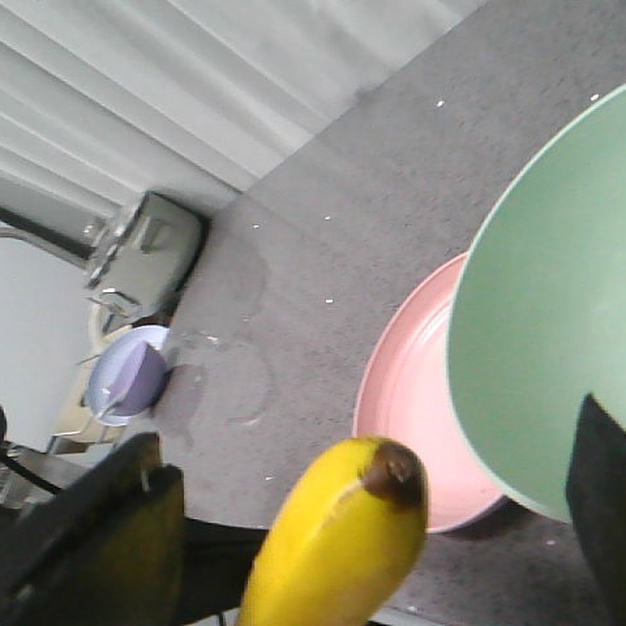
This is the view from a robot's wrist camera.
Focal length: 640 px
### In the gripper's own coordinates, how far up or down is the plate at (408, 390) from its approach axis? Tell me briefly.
It's 16.2 cm down.

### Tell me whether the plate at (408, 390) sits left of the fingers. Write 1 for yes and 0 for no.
0

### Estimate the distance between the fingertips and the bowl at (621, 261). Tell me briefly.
That's about 25.1 cm.

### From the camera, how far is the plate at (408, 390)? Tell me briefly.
Close to 47.9 cm.

